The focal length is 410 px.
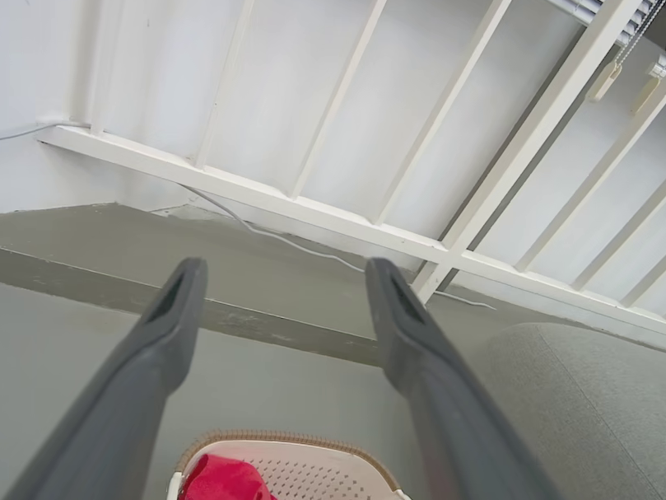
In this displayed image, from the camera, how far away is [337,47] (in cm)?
89.3

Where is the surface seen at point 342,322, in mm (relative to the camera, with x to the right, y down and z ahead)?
(17, 152, 858)

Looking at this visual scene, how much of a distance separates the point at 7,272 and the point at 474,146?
3.535 feet

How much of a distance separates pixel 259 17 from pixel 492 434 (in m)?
0.927

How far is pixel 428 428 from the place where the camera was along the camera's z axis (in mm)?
73

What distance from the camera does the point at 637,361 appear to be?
2.101ft

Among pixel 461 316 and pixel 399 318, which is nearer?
pixel 399 318

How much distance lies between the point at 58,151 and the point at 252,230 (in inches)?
18.37

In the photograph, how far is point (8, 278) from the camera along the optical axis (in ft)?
2.022

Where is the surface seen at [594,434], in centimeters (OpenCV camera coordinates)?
(31.1, 22.1, 51.9)

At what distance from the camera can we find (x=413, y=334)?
0.268 ft

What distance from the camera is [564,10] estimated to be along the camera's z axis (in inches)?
30.33

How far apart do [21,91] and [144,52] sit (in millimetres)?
224

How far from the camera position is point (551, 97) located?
80.1 cm

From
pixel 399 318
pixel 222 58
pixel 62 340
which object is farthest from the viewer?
pixel 222 58

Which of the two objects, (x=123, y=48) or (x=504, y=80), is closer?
(x=123, y=48)

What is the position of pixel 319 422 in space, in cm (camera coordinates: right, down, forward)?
(-2.6, 30.5, 71.6)

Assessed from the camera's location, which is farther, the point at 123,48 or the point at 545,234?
the point at 545,234

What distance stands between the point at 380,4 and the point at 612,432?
659 millimetres

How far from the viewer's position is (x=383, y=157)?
106.5 cm

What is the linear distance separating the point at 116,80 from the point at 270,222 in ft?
1.635

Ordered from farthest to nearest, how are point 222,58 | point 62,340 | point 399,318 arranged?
1. point 222,58
2. point 62,340
3. point 399,318

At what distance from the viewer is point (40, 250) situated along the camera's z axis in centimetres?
62.5
